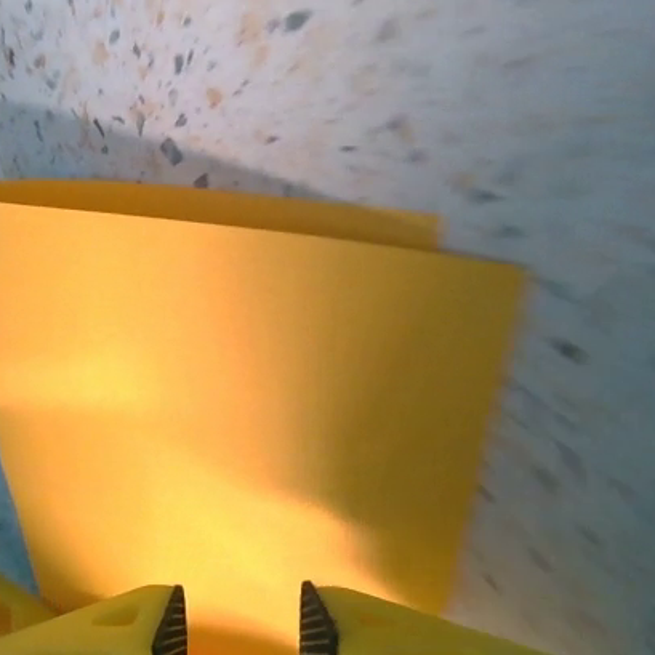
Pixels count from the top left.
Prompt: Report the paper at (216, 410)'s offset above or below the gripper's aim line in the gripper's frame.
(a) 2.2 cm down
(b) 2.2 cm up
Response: b

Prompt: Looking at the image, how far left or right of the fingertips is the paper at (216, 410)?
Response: 0.4 cm to the left.

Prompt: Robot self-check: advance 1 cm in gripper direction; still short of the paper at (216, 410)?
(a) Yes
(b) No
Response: a

